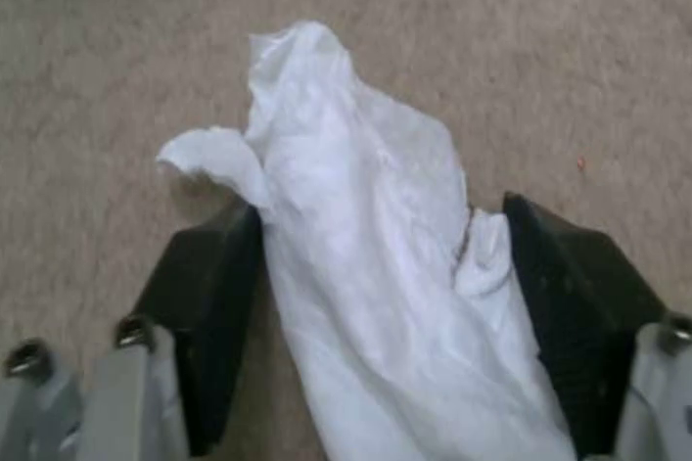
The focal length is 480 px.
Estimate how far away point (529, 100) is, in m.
0.166
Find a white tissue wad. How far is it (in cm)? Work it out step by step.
Location: (402, 310)
Opposite edges: (291, 353), (509, 235)
Apparent span = sqrt((509 - 291)**2 + (353 - 235)**2) = 248 px
True span ~ 6.4 cm
Distance from the camera = focal length * true span / apparent span = 480 * 6.4 / 248 = 12.4 cm
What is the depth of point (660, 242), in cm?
15.0
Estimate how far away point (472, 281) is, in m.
0.127
